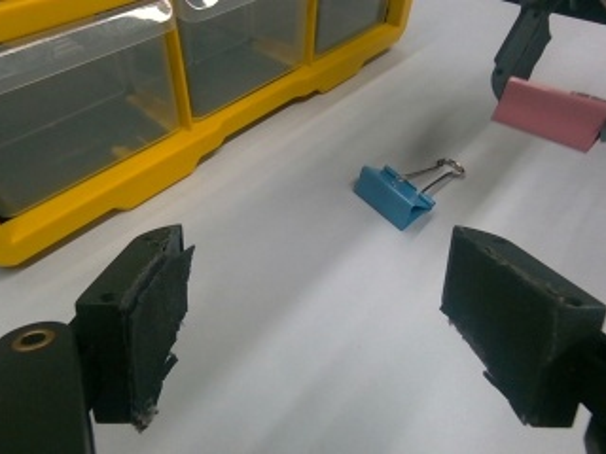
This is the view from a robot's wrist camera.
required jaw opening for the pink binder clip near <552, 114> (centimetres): 2.1
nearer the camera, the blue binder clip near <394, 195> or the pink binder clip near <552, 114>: pink binder clip
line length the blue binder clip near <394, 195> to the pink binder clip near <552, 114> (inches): 3.5
